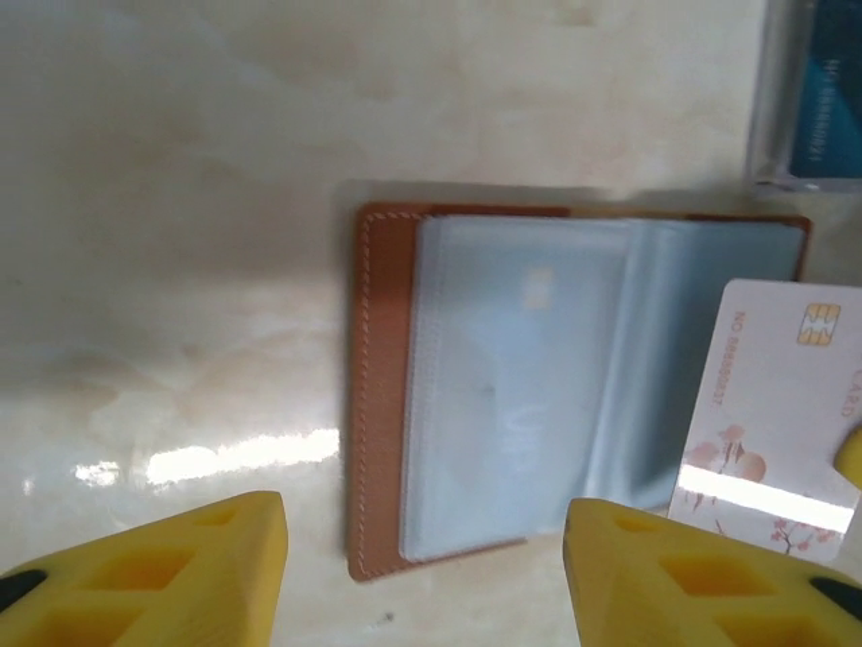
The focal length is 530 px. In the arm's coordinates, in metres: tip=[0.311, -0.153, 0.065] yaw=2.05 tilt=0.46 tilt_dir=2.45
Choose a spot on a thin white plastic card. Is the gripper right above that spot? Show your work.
Thin white plastic card: at (775, 406)
Spot straight below the gripper: (352, 418)
Gap right in the image ≈ 0.112 m
Gap up in the image ≈ -0.003 m
Image right, in the arm's axes = (cos(yaw), sin(yaw)) = (cos(2.05), sin(2.05)) = (-0.461, 0.887)
Image up, in the arm's axes = (-sin(yaw), cos(yaw)) = (-0.887, -0.461)
Move = gap right × image right + gap up × image up = 0.112 × (-0.461, 0.887) + (-0.003) × (-0.887, -0.461) = (-0.049, 0.101) m
Goal = tip + move = (0.311, -0.153) + (-0.049, 0.101) = (0.262, -0.052) m
Length of the move = √((-0.049)² + 0.101²) = 0.112 m
Lined up (within 0.02 m)? 0.112 ≥ 0.02, so no
